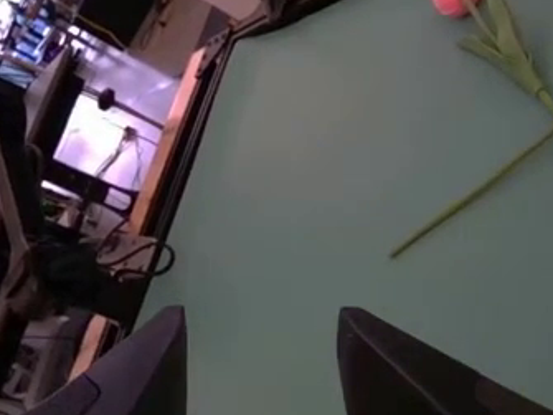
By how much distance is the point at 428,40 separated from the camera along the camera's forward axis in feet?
1.435

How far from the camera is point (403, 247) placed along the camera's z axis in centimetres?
37.2

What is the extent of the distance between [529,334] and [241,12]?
2.992 m

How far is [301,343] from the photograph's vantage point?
40.8 cm

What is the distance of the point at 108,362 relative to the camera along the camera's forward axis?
0.245ft

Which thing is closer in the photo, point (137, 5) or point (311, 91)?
point (311, 91)

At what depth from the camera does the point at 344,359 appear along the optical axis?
10.3 cm

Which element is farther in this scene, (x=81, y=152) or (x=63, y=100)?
(x=81, y=152)

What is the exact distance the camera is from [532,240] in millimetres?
308

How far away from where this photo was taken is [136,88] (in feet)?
13.697

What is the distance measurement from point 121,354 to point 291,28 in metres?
0.584

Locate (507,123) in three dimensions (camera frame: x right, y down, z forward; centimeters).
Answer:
(14.1, -5.1, 35.1)

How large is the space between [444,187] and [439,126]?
0.163 feet

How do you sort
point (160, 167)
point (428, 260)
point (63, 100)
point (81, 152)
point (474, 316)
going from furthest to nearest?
point (81, 152) > point (63, 100) > point (160, 167) > point (428, 260) > point (474, 316)

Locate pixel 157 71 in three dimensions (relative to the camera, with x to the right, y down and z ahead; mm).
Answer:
(-879, -990, 3917)

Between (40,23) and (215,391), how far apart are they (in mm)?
4871

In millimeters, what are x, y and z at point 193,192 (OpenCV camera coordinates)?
(-101, -18, 643)

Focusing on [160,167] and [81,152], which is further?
[81,152]

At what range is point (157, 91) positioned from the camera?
3.756 m

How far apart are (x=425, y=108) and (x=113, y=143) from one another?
3.387 m

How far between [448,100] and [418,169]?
2.11 inches

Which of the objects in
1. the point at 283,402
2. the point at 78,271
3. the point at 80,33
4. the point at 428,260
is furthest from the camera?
the point at 80,33

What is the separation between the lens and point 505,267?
12.31 inches
